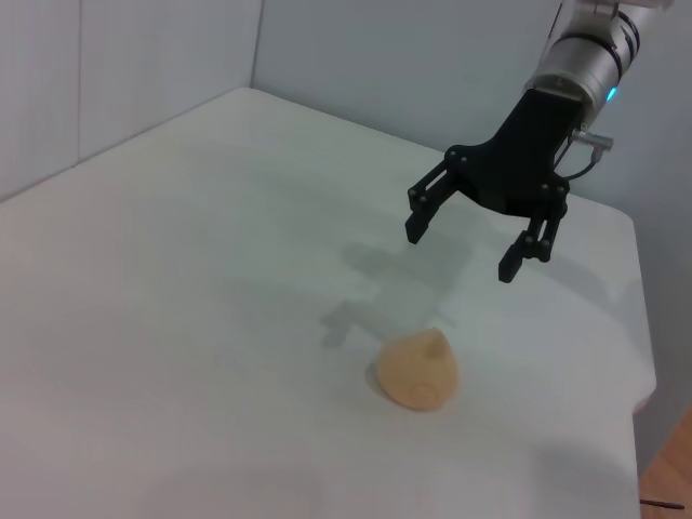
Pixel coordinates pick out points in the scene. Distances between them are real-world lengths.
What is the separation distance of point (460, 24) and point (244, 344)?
1.839ft

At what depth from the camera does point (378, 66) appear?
35.84 inches

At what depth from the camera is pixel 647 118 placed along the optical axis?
847 millimetres

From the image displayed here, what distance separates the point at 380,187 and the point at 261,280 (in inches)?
10.59

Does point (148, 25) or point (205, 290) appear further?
point (148, 25)

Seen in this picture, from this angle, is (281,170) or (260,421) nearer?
(260,421)

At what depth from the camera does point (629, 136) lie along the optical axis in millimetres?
864

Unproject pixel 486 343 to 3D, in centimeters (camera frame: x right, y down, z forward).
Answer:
(12.5, 6.9, 55.9)

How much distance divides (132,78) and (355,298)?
33.9cm

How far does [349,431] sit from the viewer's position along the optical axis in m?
0.450

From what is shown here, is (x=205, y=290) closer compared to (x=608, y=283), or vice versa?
(x=205, y=290)

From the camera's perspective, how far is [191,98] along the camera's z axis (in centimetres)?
82.9

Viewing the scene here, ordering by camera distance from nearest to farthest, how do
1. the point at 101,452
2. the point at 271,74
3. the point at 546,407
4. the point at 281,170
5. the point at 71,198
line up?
the point at 101,452 < the point at 546,407 < the point at 71,198 < the point at 281,170 < the point at 271,74

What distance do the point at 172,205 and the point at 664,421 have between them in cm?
81.0

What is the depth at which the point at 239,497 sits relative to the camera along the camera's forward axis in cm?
38.9

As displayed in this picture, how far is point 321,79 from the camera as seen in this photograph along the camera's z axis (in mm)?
949

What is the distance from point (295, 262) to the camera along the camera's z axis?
598mm

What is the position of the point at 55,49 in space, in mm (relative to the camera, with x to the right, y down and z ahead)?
(-239, -180, 562)

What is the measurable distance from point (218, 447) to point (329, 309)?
167mm

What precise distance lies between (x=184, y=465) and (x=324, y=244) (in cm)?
28.6

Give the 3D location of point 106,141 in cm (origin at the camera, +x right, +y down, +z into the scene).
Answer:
(-24.0, -12.6, 68.7)

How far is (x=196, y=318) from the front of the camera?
1.653ft

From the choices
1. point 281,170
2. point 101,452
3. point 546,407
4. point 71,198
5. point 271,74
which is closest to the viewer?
point 101,452
